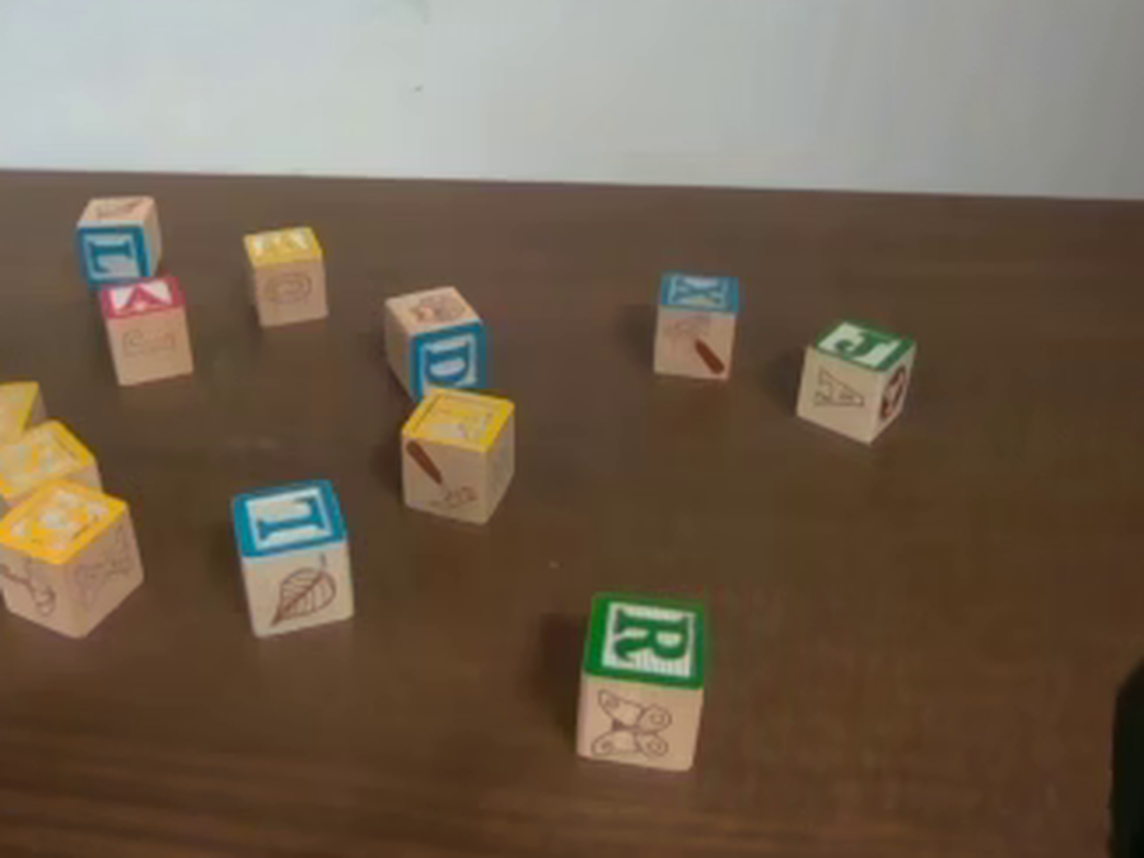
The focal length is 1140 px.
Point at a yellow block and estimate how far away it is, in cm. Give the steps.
Location: (460, 418)
Edge pixels: (413, 411), (507, 426)
Apparent size = sqrt((507 - 413)^2 + (426 - 411)^2) = 95 px
True size: about 3.2 cm
Distance from the camera = focal length * true size / apparent size = 1140 * 3.2 / 95 = 38.4 cm
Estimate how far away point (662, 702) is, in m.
0.284
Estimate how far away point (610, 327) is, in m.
0.499
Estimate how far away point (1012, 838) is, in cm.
27.9
